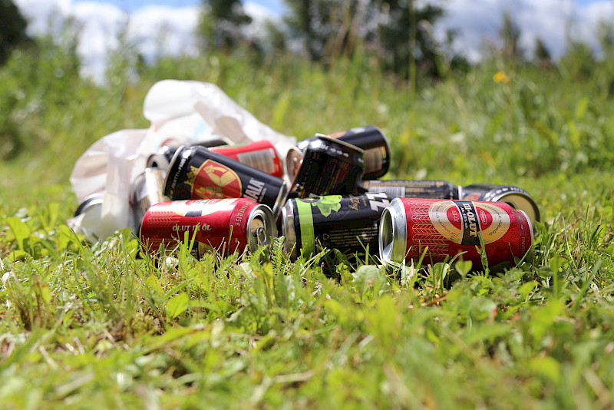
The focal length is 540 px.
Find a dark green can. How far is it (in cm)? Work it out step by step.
Location: (334, 223)
Edges: (282, 229), (381, 216)
Span in pixels = sqrt((381 - 282)**2 + (229 - 216)**2) = 100 px
Actual span ~ 10.7 cm
Depth = focal length * actual span / span in pixels = 540 * 10.7 / 100 = 57.8 cm
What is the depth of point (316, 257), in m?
0.550
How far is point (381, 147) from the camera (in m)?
0.745
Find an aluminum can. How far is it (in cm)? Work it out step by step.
Location: (453, 230)
Edges: (381, 229), (531, 233)
Span in pixels = sqrt((531 - 381)**2 + (233 - 229)**2) = 150 px
Actual span ~ 14.8 cm
Depth = focal length * actual span / span in pixels = 540 * 14.8 / 150 = 53.3 cm
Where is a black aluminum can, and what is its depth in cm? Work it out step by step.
Location: (219, 179)
Edges: (169, 168), (287, 193)
Span in pixels = sqrt((287 - 169)**2 + (193 - 168)**2) = 121 px
Actual span ~ 14.3 cm
Depth = focal length * actual span / span in pixels = 540 * 14.3 / 121 = 63.8 cm
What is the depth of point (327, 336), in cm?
43.0
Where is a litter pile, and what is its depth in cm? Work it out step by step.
Location: (280, 191)
Edges: (80, 160), (529, 226)
Span in pixels = sqrt((529 - 80)**2 + (226 - 160)**2) = 454 px
Actual span ~ 53.8 cm
Depth = focal length * actual span / span in pixels = 540 * 53.8 / 454 = 64.0 cm
